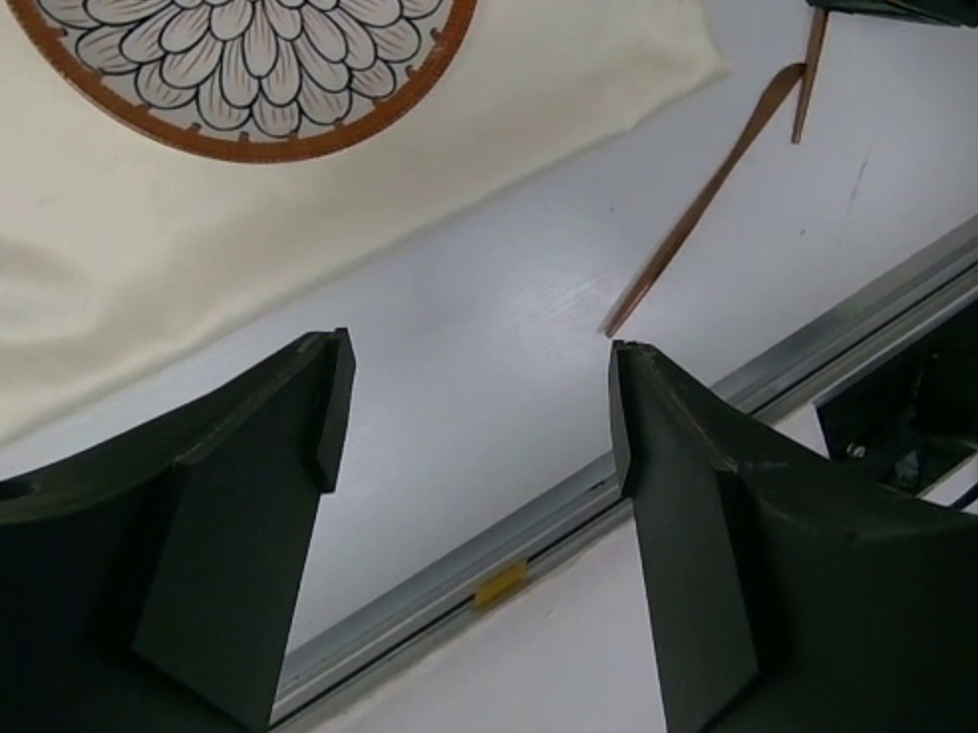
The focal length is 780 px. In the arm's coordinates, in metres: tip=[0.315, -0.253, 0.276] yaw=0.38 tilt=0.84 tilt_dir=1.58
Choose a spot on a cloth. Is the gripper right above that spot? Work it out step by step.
Cloth: pixel (58, 255)
Spot straight below the gripper: (303, 243)
Offset right in the picture ≈ -0.108 m
Offset up in the picture ≈ -0.003 m
Picture right, in the arm's axes = (cos(yaw), sin(yaw)) = (cos(0.38), sin(0.38)) = (0.929, 0.371)
Picture up, in the arm's axes = (-sin(yaw), cos(yaw)) = (-0.371, 0.929)
Move = offset right · picture right + offset up · picture up = -0.108 · (0.929, 0.371) + (-0.003) · (-0.371, 0.929) = (-0.099, -0.043) m
Goal = tip + move = (0.315, -0.253) + (-0.099, -0.043) = (0.216, -0.296) m
Length of the move = √((-0.099)² + (-0.043)²) = 0.108 m
Lined up (within 0.02 m)? 0.108 ≥ 0.02, so no
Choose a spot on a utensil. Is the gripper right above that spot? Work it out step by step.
Utensil: pixel (774, 96)
Spot straight below the gripper: (303, 243)
Offset right in the picture ≈ 0.283 m
Offset up in the picture ≈ 0.084 m
Picture right, in the arm's axes = (cos(yaw), sin(yaw)) = (cos(0.38), sin(0.38)) = (0.929, 0.371)
Picture up, in the arm's axes = (-sin(yaw), cos(yaw)) = (-0.371, 0.929)
Move = offset right · picture right + offset up · picture up = 0.283 · (0.929, 0.371) + 0.084 · (-0.371, 0.929) = (0.232, 0.183) m
Goal = tip + move = (0.315, -0.253) + (0.232, 0.183) = (0.547, -0.070) m
Length of the move = √(0.232² + 0.183²) = 0.295 m
Lined up (within 0.02 m)? 0.295 ≥ 0.02, so no
